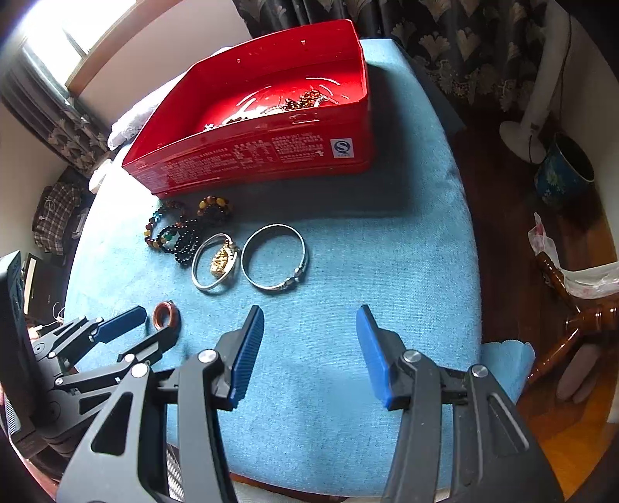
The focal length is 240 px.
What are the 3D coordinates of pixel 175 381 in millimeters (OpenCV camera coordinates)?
(-49, 46, 66)

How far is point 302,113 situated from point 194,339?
17.8 cm

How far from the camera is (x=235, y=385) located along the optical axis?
0.068m

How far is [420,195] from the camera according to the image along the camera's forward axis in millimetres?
157

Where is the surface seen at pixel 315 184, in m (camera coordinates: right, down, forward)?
(0.004, -0.055, 0.182)

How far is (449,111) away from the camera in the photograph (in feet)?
1.222

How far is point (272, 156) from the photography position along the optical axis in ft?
0.546

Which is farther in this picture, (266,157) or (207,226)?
(207,226)

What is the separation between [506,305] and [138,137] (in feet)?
2.929

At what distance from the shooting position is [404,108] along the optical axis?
0.191 meters

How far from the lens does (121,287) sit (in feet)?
0.672

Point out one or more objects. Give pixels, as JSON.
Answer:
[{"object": "blue pot", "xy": [565, 170]}, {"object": "fan stand", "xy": [530, 128]}]

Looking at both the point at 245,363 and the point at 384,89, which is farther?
the point at 384,89

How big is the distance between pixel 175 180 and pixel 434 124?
0.256 meters

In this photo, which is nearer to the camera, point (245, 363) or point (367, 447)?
point (245, 363)

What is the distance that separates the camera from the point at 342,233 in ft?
0.530

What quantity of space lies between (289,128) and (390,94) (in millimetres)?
147

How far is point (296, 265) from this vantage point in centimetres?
16.2
